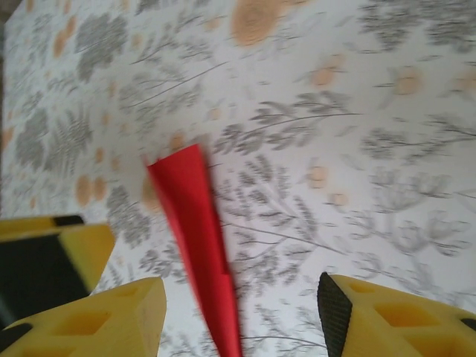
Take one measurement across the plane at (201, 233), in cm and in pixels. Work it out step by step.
Actual size ≈ 15.1 cm
Endpoints: (172, 154), (240, 335)
Size in pixels = √((240 − 172)² + (335 − 154)²) = 193 px
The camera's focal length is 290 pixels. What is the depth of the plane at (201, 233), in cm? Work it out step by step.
Depth = focal length × actual size ÷ size in pixels = 290 × 15.1 ÷ 193 = 22.7 cm
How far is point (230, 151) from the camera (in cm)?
22.1
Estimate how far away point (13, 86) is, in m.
0.562
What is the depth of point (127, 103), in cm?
31.1
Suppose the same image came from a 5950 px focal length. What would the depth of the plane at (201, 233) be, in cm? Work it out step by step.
Depth = focal length × actual size ÷ size in pixels = 5950 × 15.1 ÷ 193 = 465.5 cm
